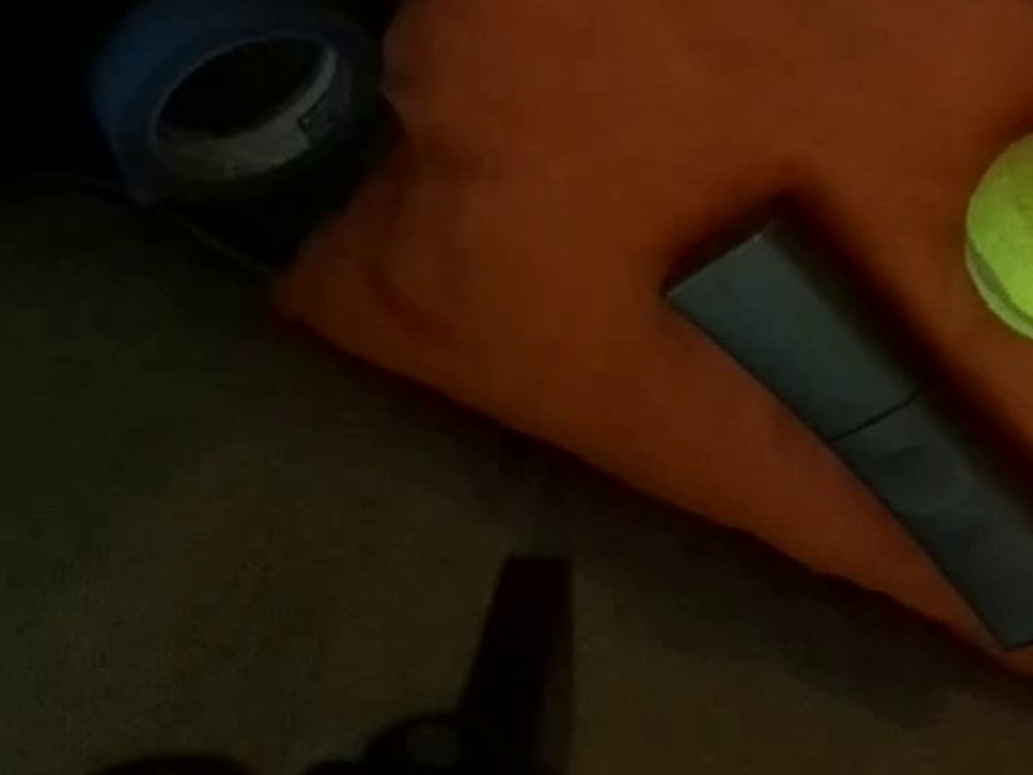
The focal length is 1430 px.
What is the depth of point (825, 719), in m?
0.55
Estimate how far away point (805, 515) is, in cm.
52.8
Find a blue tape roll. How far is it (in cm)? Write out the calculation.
Position in the image: (147, 90)
Opposite edges: (96, 123), (370, 32)
Size in pixels = √((370 - 96)² + (123 - 32)²) = 289 px
True size ≈ 10.5 cm
Depth = focal length × true size / size in pixels = 1430 × 10.5 / 289 = 52.0 cm
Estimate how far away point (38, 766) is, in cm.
46.8
